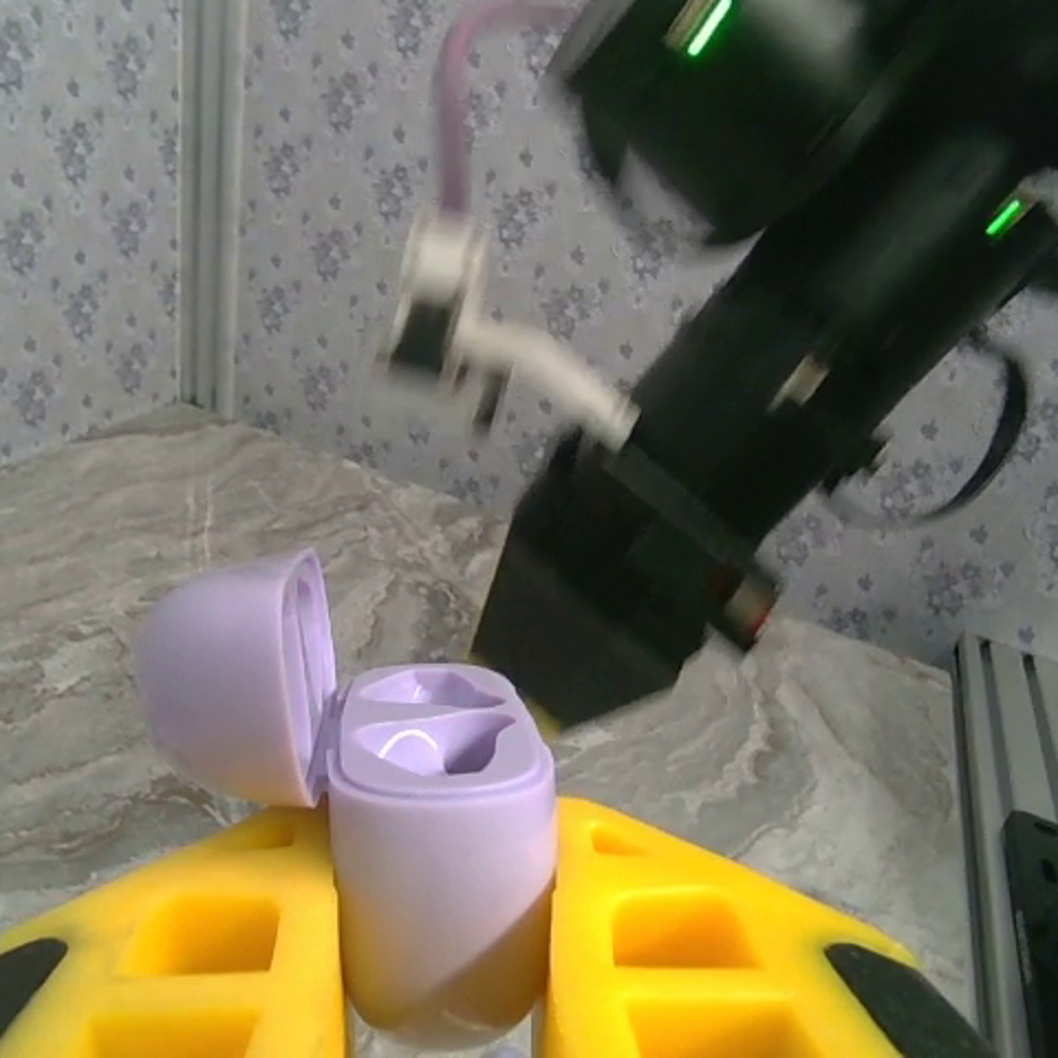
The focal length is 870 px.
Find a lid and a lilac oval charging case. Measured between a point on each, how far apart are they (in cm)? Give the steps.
Lid: at (234, 655), depth ≈ 7.3 cm
Lilac oval charging case: at (450, 981), depth ≈ 7.1 cm
Difference across the image ≈ 3.2 cm
Depth difference = 7.3 - 7.1 = 0.2 cm
Straight-line distance = √(difference across the image² + depth difference²) = √(3.2² + 0.2²) = 3.2 cm
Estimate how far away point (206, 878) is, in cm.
7.3
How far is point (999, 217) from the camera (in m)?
0.184
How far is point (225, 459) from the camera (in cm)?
76.2
